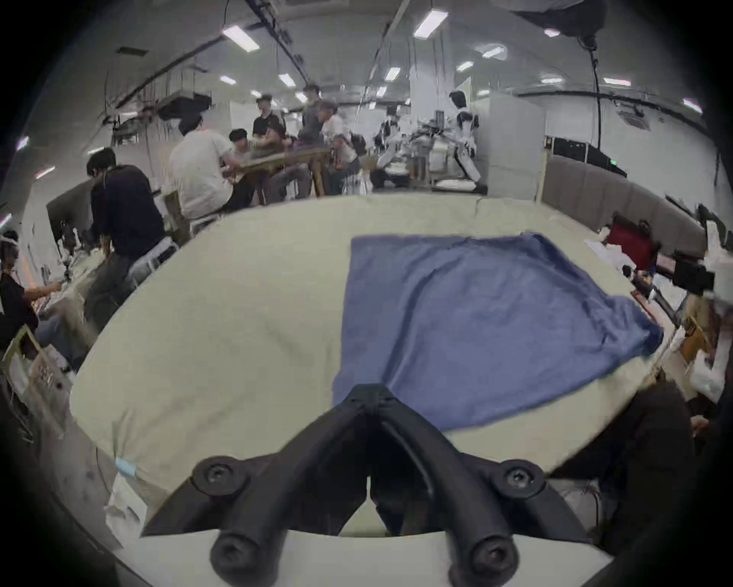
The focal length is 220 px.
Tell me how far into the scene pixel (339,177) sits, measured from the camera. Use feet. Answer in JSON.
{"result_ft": 6.4}
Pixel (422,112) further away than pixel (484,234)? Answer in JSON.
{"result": true}
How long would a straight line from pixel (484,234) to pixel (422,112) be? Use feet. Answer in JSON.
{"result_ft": 19.5}
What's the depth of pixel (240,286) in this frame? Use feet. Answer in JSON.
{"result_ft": 1.3}
